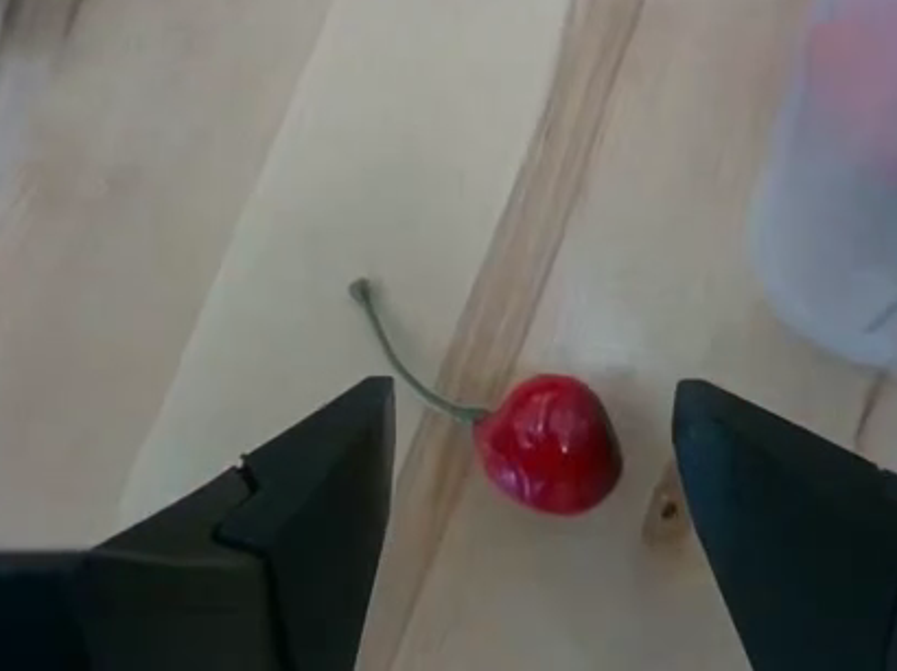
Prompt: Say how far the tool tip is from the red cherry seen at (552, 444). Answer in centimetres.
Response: 1.1 centimetres

